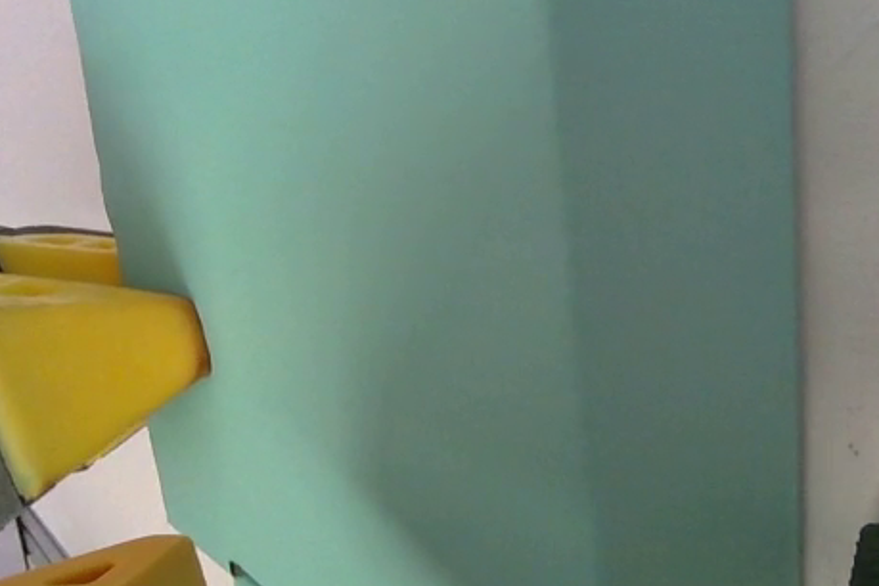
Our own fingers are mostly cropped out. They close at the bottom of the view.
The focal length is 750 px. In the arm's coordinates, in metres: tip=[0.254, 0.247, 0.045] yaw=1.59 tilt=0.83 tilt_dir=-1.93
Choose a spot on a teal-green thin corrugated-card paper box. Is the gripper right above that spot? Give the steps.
Teal-green thin corrugated-card paper box: pixel (441, 92)
Spot straight below the gripper: (543, 572)
Error right in the image ≈ -0.003 m
Error up in the image ≈ 0.058 m
Image right, in the arm's axes = (cos(yaw), sin(yaw)) = (cos(1.59), sin(1.59)) = (-0.019, 1.000)
Image up, in the arm's axes = (-sin(yaw), cos(yaw)) = (-1.000, -0.019)
Move = error right × image right + error up × image up = -0.003 × (-0.019, 1.000) + 0.058 × (-1.000, -0.019) = (-0.058, -0.004) m
Goal = tip + move = (0.254, 0.247) + (-0.058, -0.004) = (0.196, 0.243) m
Length of the move = √((-0.058)² + (-0.004)²) = 0.058 m
Lined up (within 0.02 m)? 0.058 ≥ 0.02, so no
